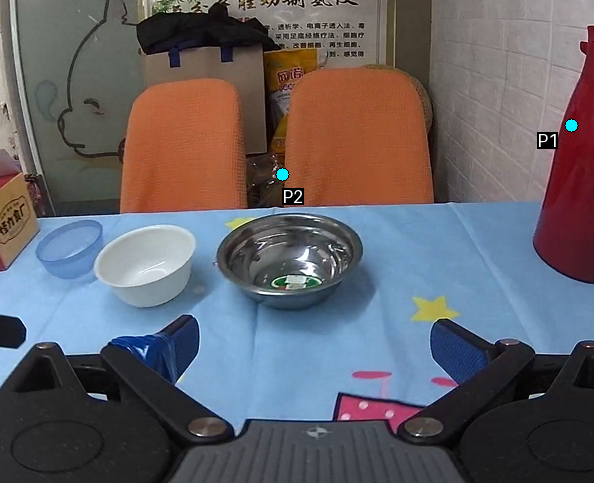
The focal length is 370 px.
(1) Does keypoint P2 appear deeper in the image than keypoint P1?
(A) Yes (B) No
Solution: A
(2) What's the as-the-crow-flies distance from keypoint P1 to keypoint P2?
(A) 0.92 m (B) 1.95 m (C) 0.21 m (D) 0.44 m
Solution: A
